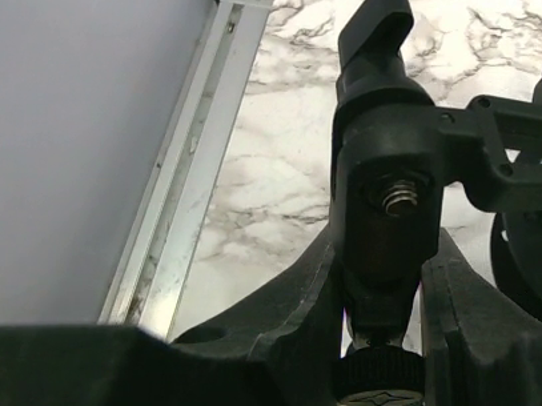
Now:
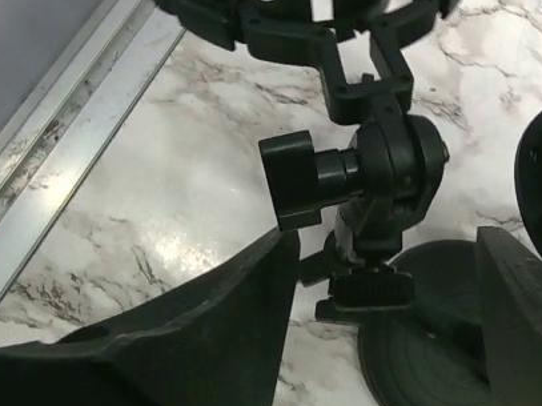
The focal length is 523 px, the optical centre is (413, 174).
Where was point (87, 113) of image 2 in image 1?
[155, 286]
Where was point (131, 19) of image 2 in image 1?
[170, 192]
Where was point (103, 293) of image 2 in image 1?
out of view
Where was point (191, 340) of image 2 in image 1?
on the gripper
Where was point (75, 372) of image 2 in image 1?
on the gripper
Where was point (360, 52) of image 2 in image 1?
hidden
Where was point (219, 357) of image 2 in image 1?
on the gripper
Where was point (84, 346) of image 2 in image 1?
on the gripper
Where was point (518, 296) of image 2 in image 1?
on the gripper
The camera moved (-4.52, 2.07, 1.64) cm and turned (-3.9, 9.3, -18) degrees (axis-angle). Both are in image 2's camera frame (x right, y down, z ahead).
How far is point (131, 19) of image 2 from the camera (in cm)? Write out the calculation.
Same point in image 1: (170, 192)
Lens distortion: small
Corrected for the turn = (170, 192) rotated by (3.9, -9.3, 18) degrees = (70, 59)
Parallax in x = 70 - 131 = -61 px
Pixels from centre = 70 - 413 = -343 px
Depth = (focal length × move right - pixels from centre × move ahead) / parallax = (523 × (-4.52) - (-343) × 1.64) / (-61) = (-2363.96 - (-562.52)) / (-61) = -1801.44 / (-61) = 29.5 cm
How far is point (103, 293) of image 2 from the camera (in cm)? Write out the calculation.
Same point in image 1: out of view, so can't triangulate
Estimated depth ≈ 25.3 cm
